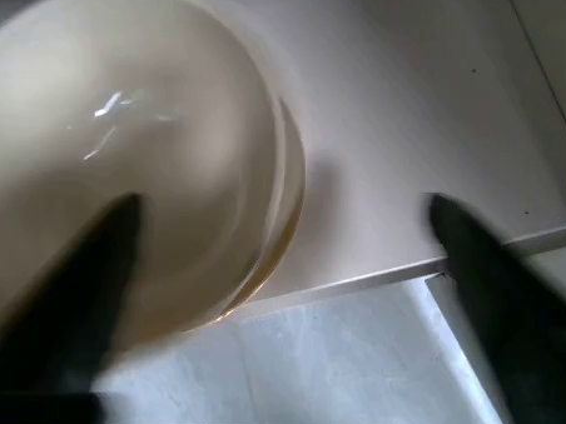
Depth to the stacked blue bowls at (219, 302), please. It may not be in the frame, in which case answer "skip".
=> skip
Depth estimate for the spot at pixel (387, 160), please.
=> ~22.2 cm.
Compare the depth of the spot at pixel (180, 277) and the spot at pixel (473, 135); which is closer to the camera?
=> The spot at pixel (180, 277).
